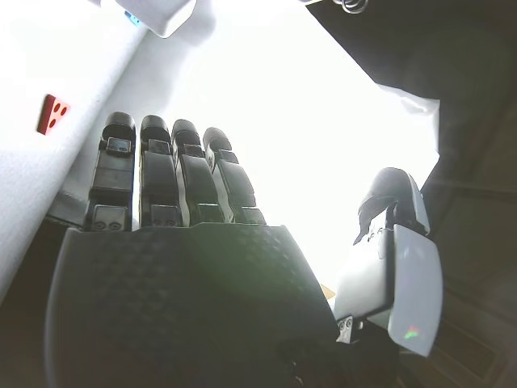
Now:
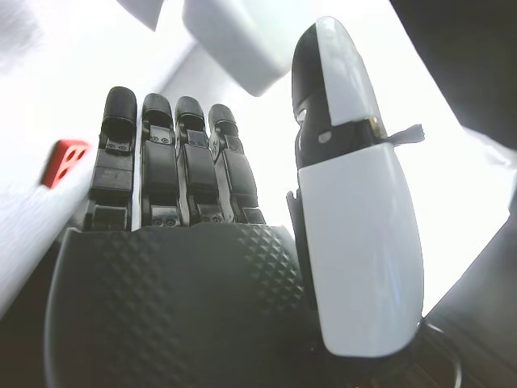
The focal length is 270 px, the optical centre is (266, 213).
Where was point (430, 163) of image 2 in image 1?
[358, 118]
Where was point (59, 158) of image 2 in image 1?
[49, 110]
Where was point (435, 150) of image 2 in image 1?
[359, 106]
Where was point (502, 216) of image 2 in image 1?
[433, 159]
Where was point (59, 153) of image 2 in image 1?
[48, 105]
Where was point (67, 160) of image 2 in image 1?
[54, 111]
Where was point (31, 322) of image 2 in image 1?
[31, 298]
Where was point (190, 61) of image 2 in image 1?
[142, 51]
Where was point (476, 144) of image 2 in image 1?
[393, 97]
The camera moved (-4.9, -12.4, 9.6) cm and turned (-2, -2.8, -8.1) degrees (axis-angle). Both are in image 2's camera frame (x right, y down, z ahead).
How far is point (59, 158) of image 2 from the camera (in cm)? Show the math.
Same point in image 1: (49, 110)
Lens distortion: too large to triangulate
Depth ≈ 22.3 cm
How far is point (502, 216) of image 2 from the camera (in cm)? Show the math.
Same point in image 1: (433, 159)
Lens distortion: too large to triangulate
Depth ≈ 66.4 cm
